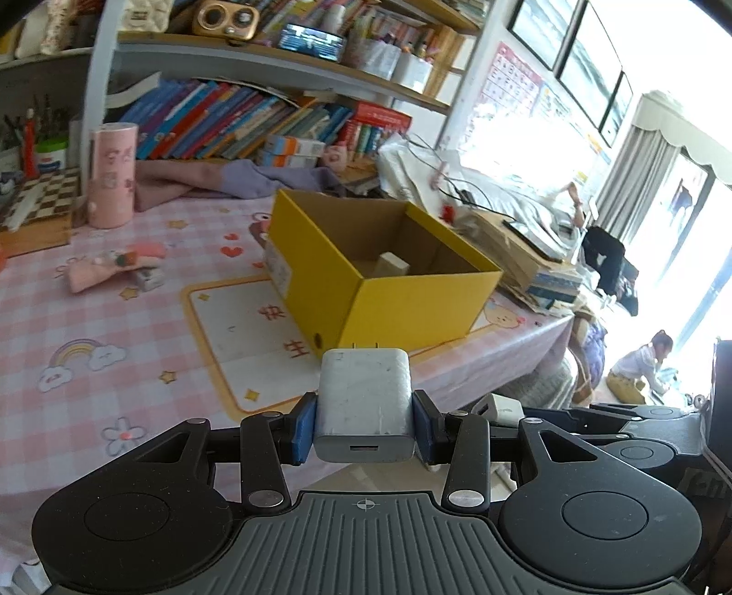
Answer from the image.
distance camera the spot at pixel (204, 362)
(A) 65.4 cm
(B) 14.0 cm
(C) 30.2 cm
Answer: C
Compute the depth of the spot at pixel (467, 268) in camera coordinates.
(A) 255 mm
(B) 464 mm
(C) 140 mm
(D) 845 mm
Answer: B
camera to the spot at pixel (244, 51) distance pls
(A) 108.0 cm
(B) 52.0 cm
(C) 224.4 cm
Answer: B
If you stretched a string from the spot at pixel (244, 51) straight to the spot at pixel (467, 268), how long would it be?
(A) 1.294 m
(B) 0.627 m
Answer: B
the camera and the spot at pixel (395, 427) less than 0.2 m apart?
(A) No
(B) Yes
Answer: B
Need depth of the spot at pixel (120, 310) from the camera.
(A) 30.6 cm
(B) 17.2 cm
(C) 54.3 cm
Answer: A
